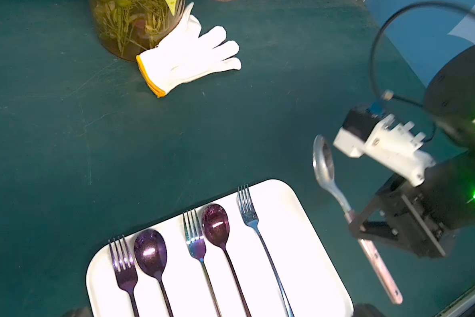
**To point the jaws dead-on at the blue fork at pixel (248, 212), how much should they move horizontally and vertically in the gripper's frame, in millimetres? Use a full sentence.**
To center the blue fork at pixel (248, 212) on the tool axis, the gripper moves 39 mm right and 158 mm down.

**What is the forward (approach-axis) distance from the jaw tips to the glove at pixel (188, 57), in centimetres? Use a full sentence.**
For the fingertips to be even with the glove at pixel (188, 57), the arm must advance 41.6 cm.

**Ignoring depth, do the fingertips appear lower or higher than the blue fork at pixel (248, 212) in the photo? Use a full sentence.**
In the photo, the fingertips appear lower than the blue fork at pixel (248, 212).

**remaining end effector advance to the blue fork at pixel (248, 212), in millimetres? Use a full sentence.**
The forward offset of the blue fork at pixel (248, 212) from the gripper's fingertips along the gripper's pointing direction is 251 mm.

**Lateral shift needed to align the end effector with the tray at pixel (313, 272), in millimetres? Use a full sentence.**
Measured left/right from the fingertips, the tray at pixel (313, 272) sits 130 mm right.

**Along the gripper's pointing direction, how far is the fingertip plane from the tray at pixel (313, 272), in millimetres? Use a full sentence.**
The fingertips would come level with the tray at pixel (313, 272) after a forward move of 211 mm.

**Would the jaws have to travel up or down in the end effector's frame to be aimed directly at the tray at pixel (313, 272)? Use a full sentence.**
For pointing at the tray at pixel (313, 272), the required vertical shift in the gripper's own frame is down.

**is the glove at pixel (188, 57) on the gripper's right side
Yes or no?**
No

